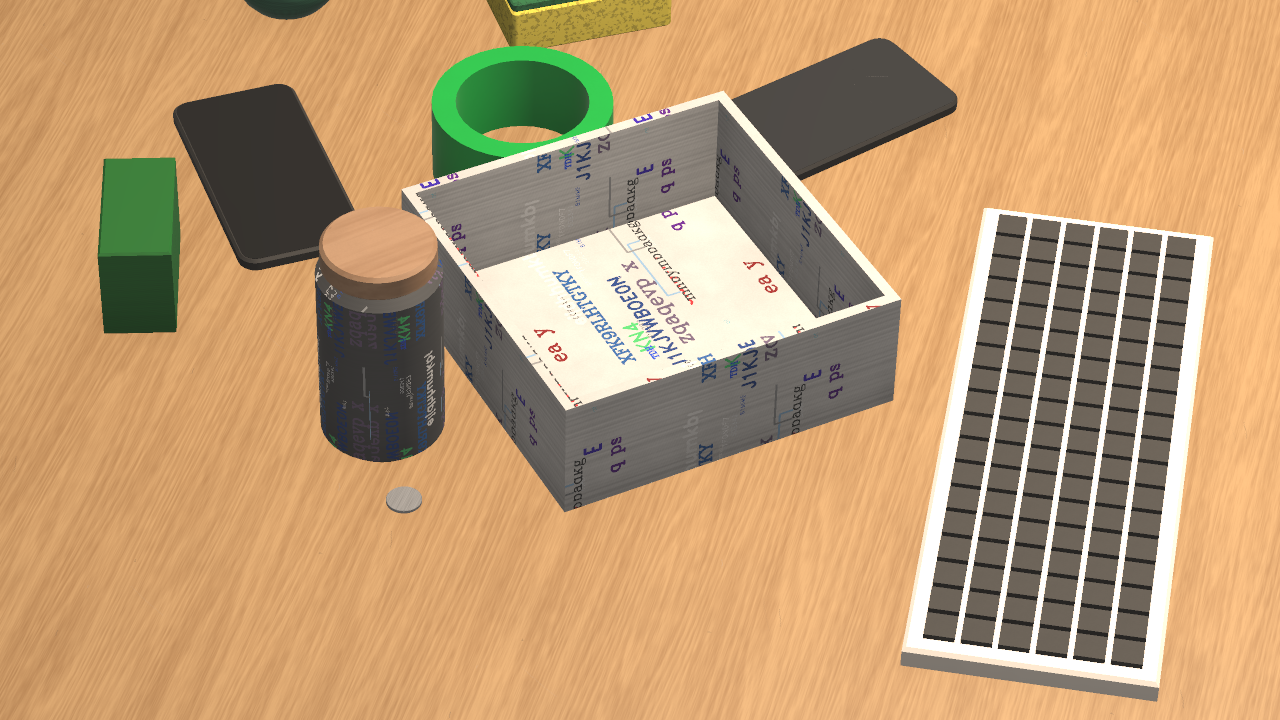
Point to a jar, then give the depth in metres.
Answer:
[380, 334], 2.193 metres

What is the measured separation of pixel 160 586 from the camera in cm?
218.8

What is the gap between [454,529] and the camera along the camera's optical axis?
2224mm

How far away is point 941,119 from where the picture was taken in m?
2.49

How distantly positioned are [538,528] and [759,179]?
0.861 ft

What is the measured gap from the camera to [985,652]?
2.15 m

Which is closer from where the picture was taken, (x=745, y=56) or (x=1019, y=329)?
(x=1019, y=329)

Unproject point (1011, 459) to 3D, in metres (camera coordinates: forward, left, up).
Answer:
(2.248, -0.196, -0.052)

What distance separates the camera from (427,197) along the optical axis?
7.619 ft

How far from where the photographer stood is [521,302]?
235.6 cm

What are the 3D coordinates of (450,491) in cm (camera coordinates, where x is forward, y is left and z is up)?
(224.5, 10.0, -6.9)

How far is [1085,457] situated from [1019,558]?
0.285 ft

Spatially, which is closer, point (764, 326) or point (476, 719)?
point (476, 719)

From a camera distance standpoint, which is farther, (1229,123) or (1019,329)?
(1229,123)

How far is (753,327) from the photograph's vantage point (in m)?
2.34

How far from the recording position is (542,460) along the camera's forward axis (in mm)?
2242

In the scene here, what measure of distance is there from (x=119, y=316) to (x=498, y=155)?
23.1cm

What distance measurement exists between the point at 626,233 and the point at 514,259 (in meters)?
0.07
